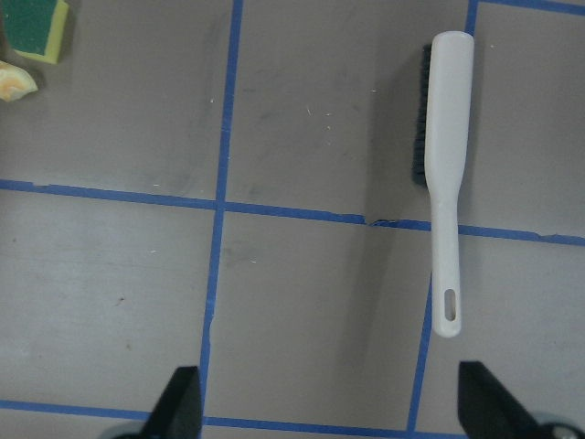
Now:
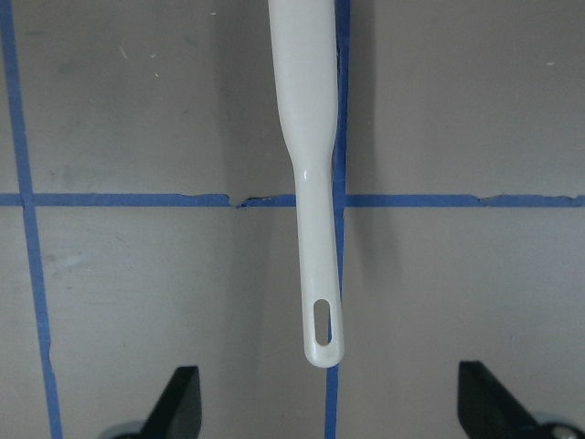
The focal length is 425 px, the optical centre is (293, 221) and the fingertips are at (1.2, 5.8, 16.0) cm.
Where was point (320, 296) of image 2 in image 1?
[450, 287]
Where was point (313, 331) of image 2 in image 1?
[443, 310]
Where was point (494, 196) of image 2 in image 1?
[550, 235]
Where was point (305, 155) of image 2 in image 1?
[442, 191]
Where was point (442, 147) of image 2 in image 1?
[518, 197]
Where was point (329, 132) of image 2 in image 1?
[458, 178]
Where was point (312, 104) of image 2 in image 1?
[449, 158]
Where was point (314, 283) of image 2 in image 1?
[446, 277]
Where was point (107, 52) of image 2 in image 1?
[297, 108]
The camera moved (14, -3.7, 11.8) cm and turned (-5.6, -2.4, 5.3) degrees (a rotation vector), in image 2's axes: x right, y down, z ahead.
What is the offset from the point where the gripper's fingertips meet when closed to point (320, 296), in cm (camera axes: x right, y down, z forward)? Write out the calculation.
Same point in image 1: (450, 287)
Lens distortion: small
With the camera's turn undone = (450, 287) rotated by (5.6, 2.4, -5.3) degrees = (473, 230)
Parallax in x = 473 - 320 = 153 px
Pixels from centre = 473 - 293 = 180 px
Depth = (focal length × move right - pixels from centre × move ahead) / parallax = (425 × 14 - 180 × 11.8) / 153 = (5950 - 2124) / 153 = 3826 / 153 = 25.0 cm
Right of the camera = (x - centre x) × depth / focal length = (320 - 293) × 25.0 / 425 = 1.6 cm
Down from the camera = (y - centre y) × depth / focal length = (296 - 221) × 25.0 / 425 = 4.4 cm
Offset = (right, down, depth) - fingertips = (1.6, 4.4, 25.0) - (1.2, 5.8, 16.0) = (0.4, -1.4, 9.0) cm
Between the fingers? no
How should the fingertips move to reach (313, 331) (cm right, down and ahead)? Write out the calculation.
Same point in image 1: (443, 310)
Lens distortion: small
With the camera's turn undone = (443, 310) rotated by (5.6, 2.4, -5.3) degrees = (467, 254)
Parallax in x = 467 - 313 = 154 px
Pixels from centre = 467 - 293 = 174 px
Depth = (focal length × move right - pixels from centre × move ahead) / parallax = (425 × 14 - 174 × 11.8) / 154 = (5950 - 2053.2) / 154 = 3896.8 / 154 = 25.3 cm
Right of the camera = (x - centre x) × depth / focal length = (313 - 293) × 25.3 / 425 = 1.2 cm
Down from the camera = (y - centre y) × depth / focal length = (331 - 221) × 25.3 / 425 = 6.5 cm
Offset = (right, down, depth) - fingertips = (1.2, 6.5, 25.3) - (1.2, 5.8, 16.0) = (0.0, 0.7, 9.3) cm
Between the fingers? no
